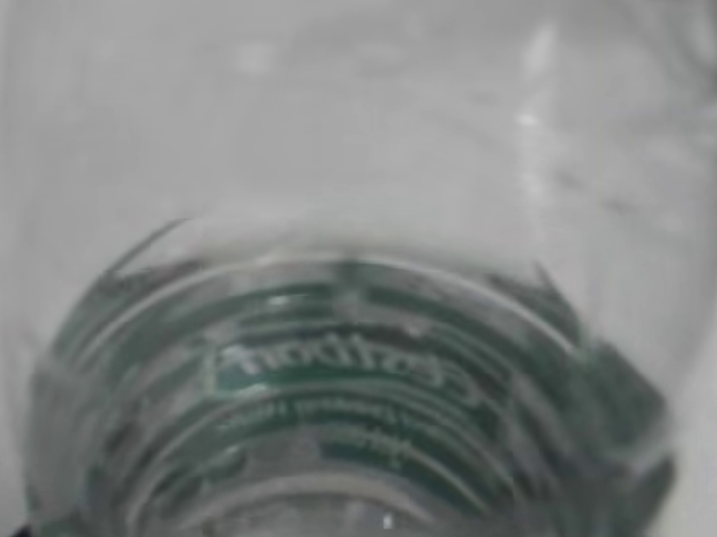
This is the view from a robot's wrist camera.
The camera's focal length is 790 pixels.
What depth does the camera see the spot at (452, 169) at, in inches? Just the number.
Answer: 13.6
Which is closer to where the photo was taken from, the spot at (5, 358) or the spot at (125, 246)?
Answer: spot at (5, 358)
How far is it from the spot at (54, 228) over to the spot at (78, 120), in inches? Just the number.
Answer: 3.7
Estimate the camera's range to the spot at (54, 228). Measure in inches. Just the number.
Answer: 11.0
